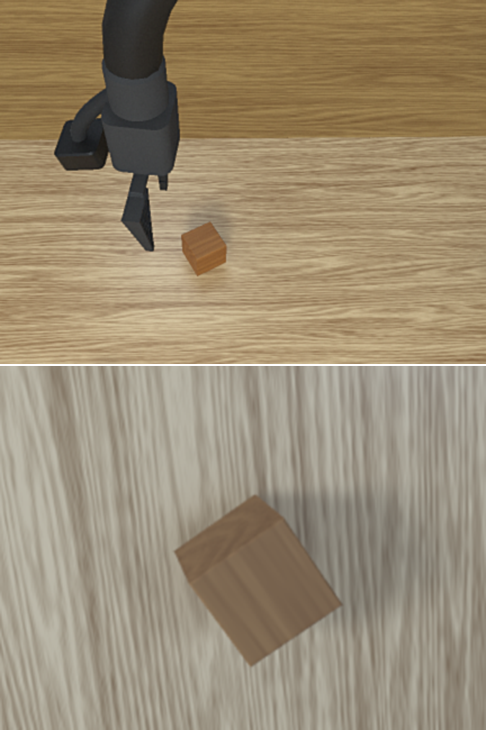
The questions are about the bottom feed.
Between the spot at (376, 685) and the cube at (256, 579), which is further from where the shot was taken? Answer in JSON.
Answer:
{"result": "spot at (376, 685)"}
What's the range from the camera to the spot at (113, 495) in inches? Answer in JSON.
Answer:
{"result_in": 10.9}
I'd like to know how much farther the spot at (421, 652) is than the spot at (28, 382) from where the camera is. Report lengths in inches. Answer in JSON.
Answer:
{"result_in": 3.1}
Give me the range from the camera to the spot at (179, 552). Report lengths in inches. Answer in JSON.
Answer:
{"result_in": 11.2}
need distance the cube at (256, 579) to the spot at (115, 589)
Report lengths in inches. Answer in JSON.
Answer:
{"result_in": 2.8}
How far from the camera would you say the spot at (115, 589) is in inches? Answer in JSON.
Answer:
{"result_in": 11.4}
